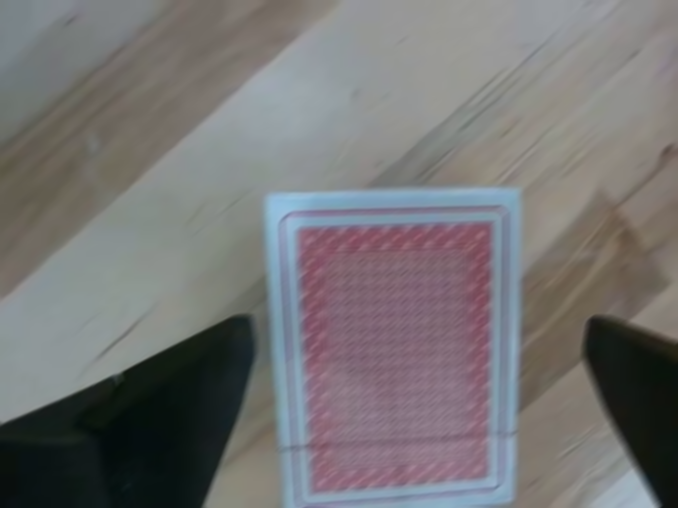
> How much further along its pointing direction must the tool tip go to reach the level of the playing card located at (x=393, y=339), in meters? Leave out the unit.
0.011
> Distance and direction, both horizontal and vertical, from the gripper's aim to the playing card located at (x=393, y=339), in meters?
left by 0.007 / down by 0.007
